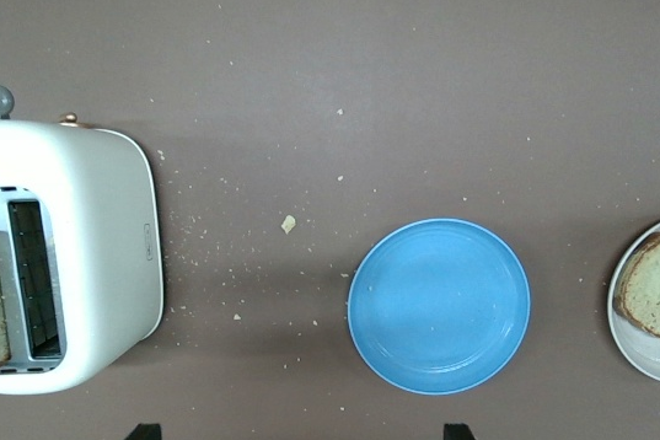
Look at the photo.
### Is less or more of the white toaster found on the photo's right half than on its left half?
less

### Dragging the blue plate @ (438, 306) to the left in the image: toward the centre or away from the centre?
toward the centre

### Looking at a transparency of this image from its reverse side, is the white toaster to the left or right?
right

### Which direction, left or right, would a camera pan that heads toward the blue plate @ (438, 306)?
right

